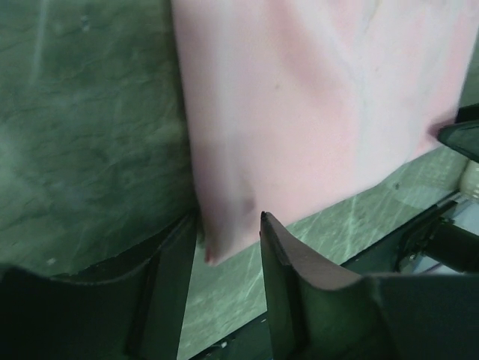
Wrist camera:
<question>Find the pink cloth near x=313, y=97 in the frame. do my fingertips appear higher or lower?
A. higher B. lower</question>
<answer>B</answer>
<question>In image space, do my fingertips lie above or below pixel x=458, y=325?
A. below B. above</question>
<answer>B</answer>
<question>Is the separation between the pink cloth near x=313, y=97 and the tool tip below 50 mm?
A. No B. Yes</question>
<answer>A</answer>
